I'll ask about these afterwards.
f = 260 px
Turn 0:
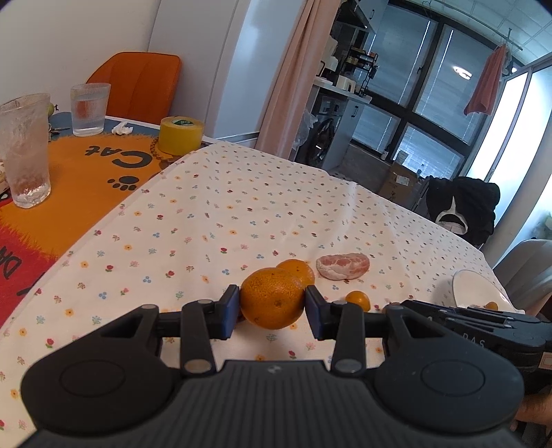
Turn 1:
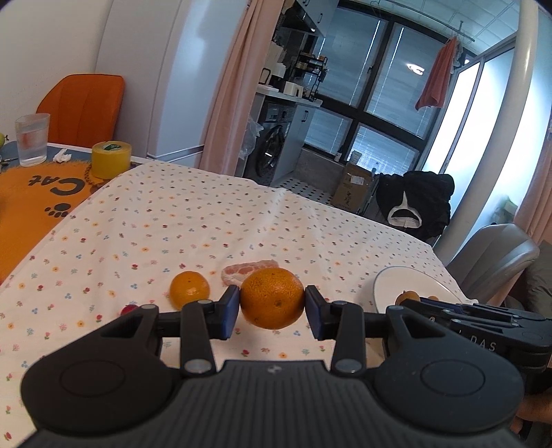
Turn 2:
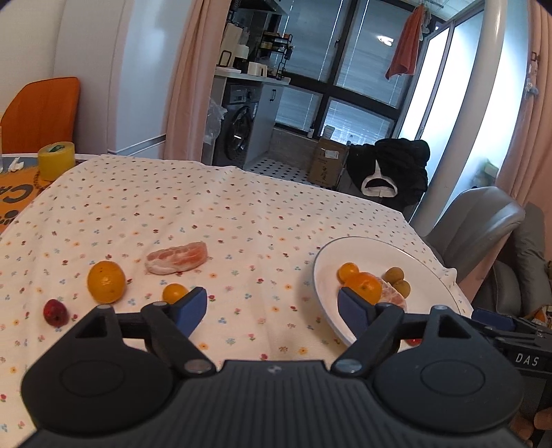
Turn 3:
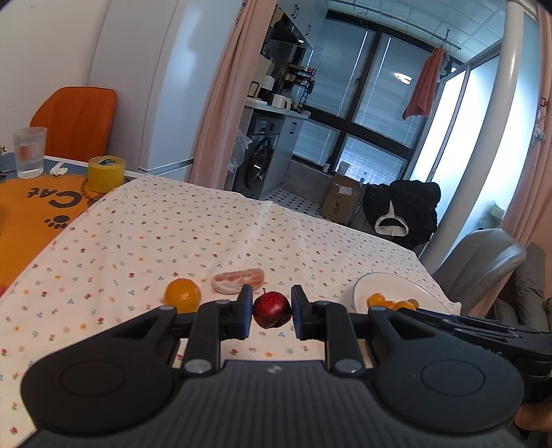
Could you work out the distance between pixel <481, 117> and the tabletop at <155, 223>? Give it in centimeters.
164.0
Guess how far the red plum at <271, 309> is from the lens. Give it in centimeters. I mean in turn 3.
13.1
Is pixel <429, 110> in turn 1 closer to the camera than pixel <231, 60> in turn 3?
no
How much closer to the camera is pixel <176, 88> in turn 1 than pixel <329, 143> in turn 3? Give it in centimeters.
196.6
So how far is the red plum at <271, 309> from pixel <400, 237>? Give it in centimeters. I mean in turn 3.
126.2
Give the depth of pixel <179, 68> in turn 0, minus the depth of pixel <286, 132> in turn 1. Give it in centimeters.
-127.7
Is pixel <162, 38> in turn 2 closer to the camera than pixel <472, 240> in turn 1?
yes
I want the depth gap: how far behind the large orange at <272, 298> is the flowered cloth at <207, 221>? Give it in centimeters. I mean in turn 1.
23.0
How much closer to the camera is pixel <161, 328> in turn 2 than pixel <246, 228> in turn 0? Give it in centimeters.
22.0
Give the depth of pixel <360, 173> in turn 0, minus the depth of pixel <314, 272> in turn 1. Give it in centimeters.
237.3
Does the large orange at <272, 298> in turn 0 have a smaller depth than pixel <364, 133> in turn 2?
yes
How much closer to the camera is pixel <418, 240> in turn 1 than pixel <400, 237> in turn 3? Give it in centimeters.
63.2
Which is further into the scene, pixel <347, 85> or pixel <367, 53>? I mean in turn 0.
pixel <367, 53>
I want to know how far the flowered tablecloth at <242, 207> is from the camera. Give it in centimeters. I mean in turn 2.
39.5
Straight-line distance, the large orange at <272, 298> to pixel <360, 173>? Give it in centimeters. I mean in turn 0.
282.5
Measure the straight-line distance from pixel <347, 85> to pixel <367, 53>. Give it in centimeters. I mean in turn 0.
98.6
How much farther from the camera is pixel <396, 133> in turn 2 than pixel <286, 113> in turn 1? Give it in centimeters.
43.2
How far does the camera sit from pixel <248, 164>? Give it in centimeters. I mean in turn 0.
44.3
